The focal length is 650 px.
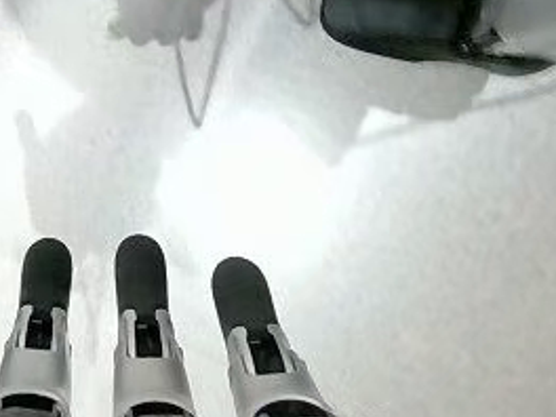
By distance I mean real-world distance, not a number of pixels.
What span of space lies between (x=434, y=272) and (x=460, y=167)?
0.095 meters

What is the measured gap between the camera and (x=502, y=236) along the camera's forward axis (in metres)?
0.667

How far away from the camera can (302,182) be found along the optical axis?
644mm

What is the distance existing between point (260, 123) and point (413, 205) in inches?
5.81

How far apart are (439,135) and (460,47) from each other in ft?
0.307

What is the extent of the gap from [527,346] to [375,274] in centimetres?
13.1

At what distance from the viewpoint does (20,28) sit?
1.921 ft

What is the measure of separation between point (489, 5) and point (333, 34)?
0.111 metres

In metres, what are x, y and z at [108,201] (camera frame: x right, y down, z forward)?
(-0.159, -0.004, 0.631)

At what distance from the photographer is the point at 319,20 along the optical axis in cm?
62.0

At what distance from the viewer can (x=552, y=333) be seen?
686 mm

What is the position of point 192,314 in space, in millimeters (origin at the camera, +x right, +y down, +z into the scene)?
(-82, 103, 659)

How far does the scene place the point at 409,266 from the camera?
66.6cm

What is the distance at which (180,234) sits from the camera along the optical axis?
64.4 cm

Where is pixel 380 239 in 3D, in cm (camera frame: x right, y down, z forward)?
(8.4, 2.4, 65.9)

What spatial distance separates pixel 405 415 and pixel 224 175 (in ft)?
0.866

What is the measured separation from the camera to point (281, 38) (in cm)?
62.1

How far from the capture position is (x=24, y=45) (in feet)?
1.933
